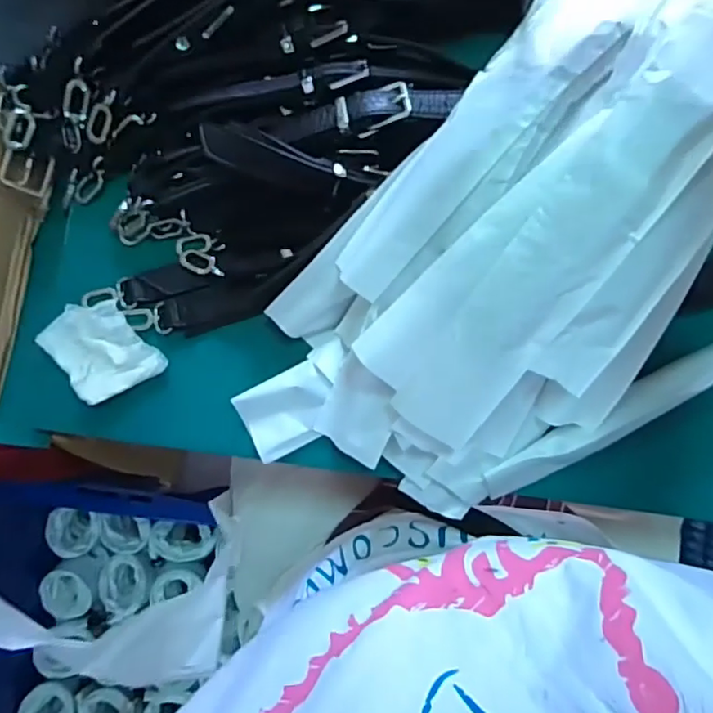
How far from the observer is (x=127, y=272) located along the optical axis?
473 mm

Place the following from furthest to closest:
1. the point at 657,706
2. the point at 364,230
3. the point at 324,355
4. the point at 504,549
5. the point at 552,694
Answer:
the point at 324,355 > the point at 364,230 > the point at 504,549 > the point at 552,694 > the point at 657,706

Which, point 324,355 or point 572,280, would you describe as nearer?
point 572,280

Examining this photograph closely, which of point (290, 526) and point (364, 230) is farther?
point (290, 526)

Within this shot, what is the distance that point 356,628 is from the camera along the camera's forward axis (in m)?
0.263

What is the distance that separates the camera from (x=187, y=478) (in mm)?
1128

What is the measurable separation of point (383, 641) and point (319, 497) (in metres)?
0.339

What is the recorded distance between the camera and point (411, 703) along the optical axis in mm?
231

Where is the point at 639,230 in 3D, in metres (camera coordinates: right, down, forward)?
(0.156, -0.069, 0.320)

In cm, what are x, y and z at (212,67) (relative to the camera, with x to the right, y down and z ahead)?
(-11.0, -22.1, 44.4)

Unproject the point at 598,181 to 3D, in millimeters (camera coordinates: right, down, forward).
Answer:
(132, -96, 318)

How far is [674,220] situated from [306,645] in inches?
11.45

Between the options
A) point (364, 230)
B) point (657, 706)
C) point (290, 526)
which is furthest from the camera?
point (290, 526)

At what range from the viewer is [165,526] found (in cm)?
96.4

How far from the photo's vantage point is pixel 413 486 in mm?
436

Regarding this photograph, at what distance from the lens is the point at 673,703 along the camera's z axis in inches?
7.11

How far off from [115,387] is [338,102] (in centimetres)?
26.9

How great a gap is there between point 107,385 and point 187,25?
271mm

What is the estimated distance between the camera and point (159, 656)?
349mm

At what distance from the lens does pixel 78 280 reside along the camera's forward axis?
47.5cm

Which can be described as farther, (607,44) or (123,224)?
(123,224)

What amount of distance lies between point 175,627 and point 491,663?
0.205 m

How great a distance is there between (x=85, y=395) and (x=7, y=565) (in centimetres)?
61.9
